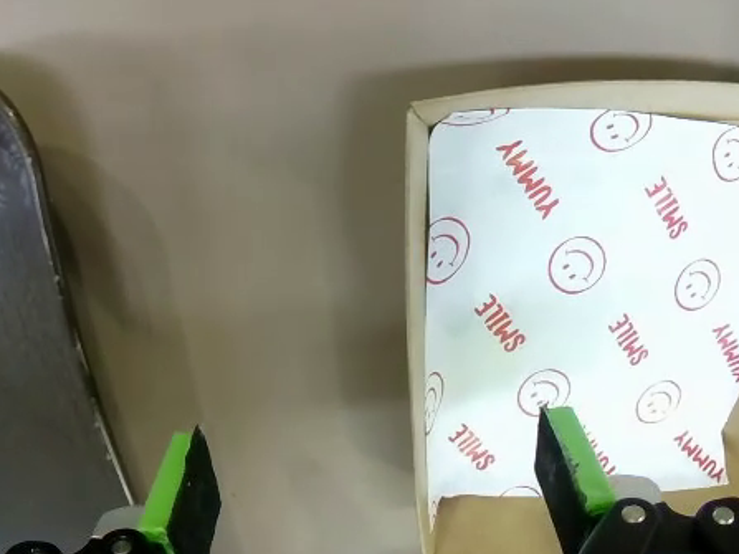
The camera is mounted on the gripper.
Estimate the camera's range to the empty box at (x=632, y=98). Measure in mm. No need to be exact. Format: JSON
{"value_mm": 140}

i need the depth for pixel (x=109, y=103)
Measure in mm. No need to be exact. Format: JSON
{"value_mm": 145}

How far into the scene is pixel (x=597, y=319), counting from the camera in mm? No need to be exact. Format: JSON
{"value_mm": 174}

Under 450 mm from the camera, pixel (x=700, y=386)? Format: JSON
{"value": true}

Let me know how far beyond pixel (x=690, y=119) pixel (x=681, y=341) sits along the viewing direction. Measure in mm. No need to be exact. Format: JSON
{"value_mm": 29}

